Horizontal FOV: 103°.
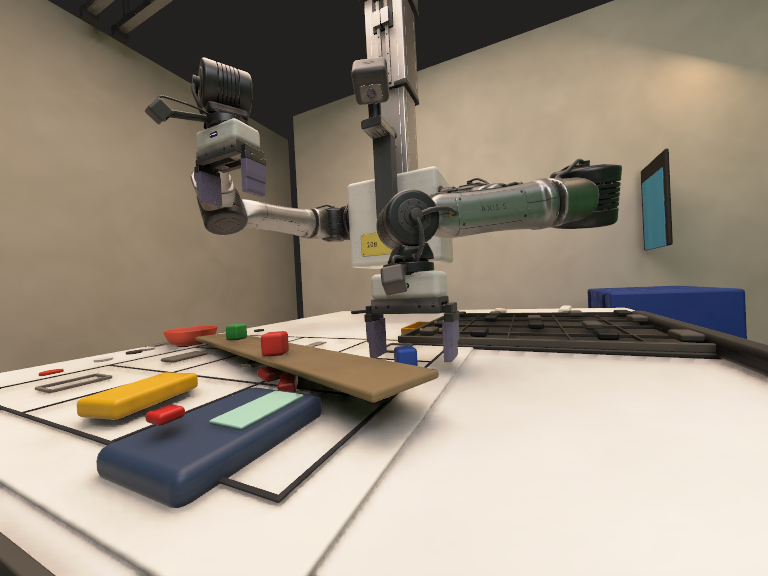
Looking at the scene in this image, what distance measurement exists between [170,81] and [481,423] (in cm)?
293.8

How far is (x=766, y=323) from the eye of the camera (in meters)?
1.549

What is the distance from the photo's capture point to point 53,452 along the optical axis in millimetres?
229

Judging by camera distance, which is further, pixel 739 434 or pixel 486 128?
pixel 486 128

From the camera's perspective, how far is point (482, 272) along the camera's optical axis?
6.973 feet

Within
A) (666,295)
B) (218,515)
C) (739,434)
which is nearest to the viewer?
(218,515)

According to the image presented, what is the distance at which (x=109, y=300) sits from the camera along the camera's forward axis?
5.849 feet

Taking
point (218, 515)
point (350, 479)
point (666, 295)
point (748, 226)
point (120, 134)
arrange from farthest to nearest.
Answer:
1. point (120, 134)
2. point (748, 226)
3. point (666, 295)
4. point (350, 479)
5. point (218, 515)

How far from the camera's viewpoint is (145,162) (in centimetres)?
198.6

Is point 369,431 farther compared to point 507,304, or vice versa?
point 507,304

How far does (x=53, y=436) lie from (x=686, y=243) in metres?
2.429

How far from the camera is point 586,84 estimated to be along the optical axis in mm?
1840

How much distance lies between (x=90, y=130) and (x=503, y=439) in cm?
253.7

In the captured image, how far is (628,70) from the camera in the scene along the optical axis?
175.3 cm

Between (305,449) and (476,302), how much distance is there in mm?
2059

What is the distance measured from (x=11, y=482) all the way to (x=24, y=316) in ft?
6.511

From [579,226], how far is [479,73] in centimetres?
214.8

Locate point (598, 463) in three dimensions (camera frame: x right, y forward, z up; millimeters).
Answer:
(133, 189, -109)

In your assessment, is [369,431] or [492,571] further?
[369,431]

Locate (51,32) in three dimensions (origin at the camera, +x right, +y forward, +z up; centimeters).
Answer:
(-176.0, 160.8, 135.3)

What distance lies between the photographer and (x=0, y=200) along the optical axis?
1.426m

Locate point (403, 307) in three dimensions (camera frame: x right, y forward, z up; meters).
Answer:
(0.025, 0.394, -0.025)

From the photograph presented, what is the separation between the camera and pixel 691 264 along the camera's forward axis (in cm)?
166.3
